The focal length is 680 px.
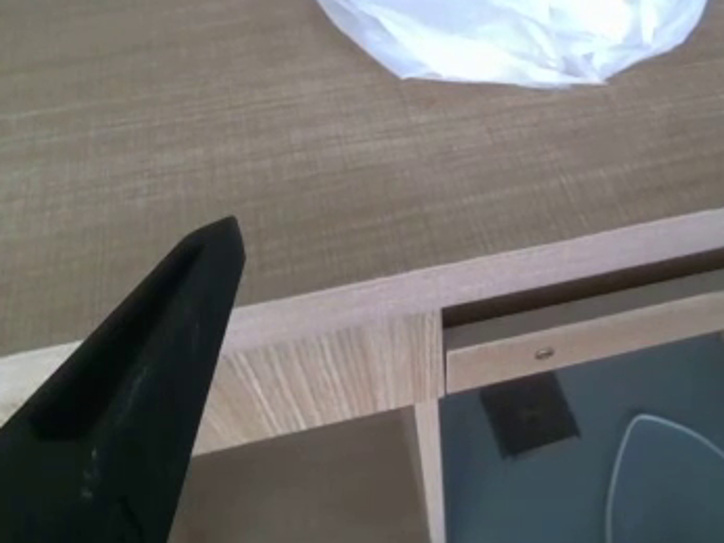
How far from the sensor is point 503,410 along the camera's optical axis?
3.209 feet

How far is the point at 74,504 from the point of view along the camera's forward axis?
7.7 cm

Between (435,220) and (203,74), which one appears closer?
(435,220)

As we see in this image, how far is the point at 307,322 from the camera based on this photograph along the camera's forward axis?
0.875 ft

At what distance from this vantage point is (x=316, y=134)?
0.306 metres

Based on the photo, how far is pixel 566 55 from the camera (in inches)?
10.47

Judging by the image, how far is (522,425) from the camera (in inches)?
37.89

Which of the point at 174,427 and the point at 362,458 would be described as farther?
the point at 362,458

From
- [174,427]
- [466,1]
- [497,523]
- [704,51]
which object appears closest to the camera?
[174,427]

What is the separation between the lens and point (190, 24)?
1.181ft

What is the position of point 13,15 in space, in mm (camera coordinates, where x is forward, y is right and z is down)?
(375, -180, -133)

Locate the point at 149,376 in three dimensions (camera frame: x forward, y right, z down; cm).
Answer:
(9.4, -2.8, 1.4)

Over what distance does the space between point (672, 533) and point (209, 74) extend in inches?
32.92

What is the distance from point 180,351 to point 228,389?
0.785 ft

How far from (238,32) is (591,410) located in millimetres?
801

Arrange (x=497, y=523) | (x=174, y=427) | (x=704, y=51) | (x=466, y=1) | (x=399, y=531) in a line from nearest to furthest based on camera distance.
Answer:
(x=174, y=427), (x=466, y=1), (x=704, y=51), (x=399, y=531), (x=497, y=523)

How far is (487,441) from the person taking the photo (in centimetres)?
96.0

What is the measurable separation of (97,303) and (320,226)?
0.087 m

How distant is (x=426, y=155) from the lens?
29.3 centimetres

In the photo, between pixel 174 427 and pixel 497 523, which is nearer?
pixel 174 427

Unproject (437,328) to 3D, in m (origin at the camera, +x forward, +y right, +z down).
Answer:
(0.329, 0.037, 0.028)

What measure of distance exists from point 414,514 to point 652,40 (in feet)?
2.061

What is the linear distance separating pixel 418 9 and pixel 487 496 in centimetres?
77.6
